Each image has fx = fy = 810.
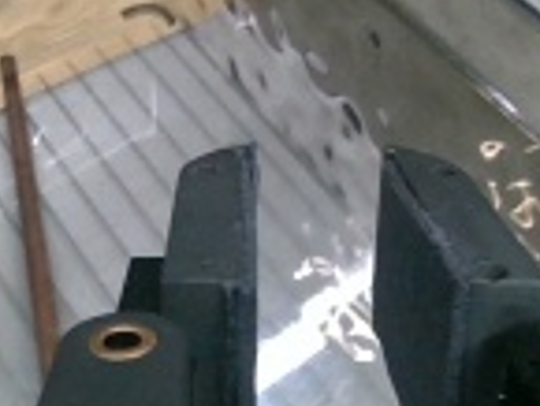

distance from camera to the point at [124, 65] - 25.1 centimeters
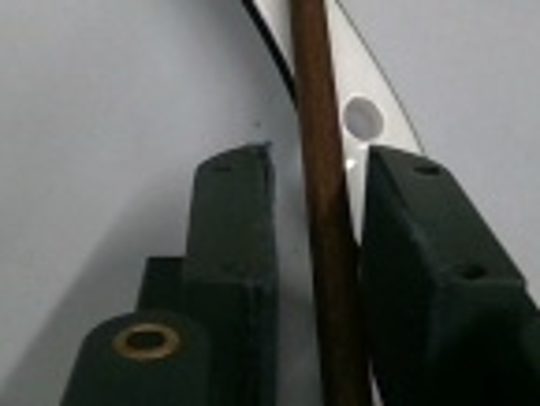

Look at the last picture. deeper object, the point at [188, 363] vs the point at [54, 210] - the point at [54, 210]
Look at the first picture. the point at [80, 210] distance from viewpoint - 22.1 centimeters
